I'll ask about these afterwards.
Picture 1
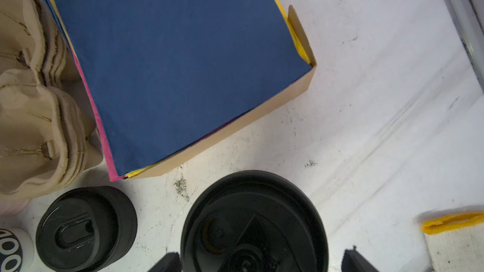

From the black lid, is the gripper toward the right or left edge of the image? right
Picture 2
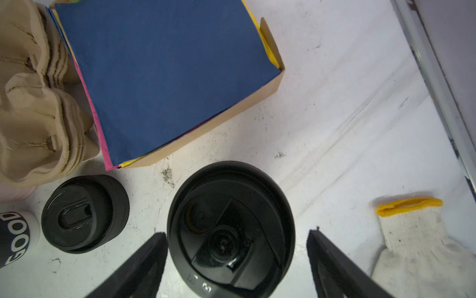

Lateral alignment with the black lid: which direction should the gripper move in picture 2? left
